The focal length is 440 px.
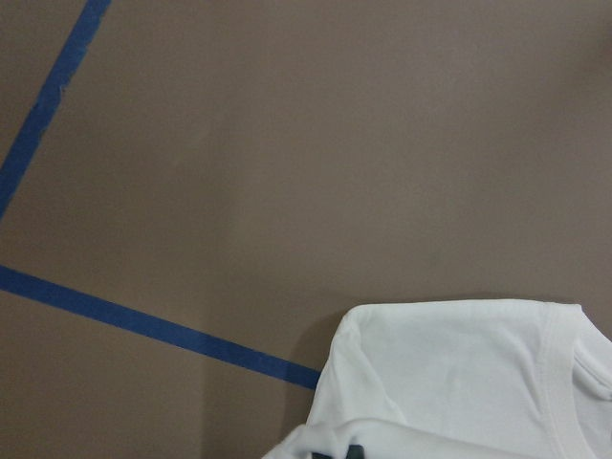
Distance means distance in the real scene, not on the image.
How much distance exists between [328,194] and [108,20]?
0.144 metres

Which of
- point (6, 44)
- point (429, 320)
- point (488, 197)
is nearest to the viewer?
point (6, 44)

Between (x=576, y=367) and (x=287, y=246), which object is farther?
(x=576, y=367)

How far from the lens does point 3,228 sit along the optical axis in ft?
0.658

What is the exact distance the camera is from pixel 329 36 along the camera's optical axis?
0.260 metres

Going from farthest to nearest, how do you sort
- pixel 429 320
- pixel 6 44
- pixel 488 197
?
pixel 488 197
pixel 429 320
pixel 6 44

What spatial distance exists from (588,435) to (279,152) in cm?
26.6

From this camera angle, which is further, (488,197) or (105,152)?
(488,197)

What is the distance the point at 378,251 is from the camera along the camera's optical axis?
254mm

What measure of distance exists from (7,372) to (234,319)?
0.334 feet

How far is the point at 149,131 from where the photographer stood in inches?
8.83

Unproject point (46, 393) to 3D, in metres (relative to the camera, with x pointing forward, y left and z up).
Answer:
(0.199, 0.117, -0.072)

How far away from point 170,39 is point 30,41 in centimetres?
6.6

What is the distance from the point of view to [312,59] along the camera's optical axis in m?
0.256

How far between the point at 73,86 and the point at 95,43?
0.025 meters

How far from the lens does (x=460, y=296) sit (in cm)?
26.7

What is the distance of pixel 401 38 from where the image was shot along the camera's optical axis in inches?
10.83

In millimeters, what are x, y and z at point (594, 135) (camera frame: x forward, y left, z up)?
(315, -204, 69)

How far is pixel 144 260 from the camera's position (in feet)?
0.712

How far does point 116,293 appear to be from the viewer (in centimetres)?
21.2

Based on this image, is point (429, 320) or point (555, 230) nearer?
point (429, 320)

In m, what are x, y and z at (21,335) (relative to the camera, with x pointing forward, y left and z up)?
(0.198, 0.127, -0.046)

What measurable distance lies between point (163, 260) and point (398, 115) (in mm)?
159
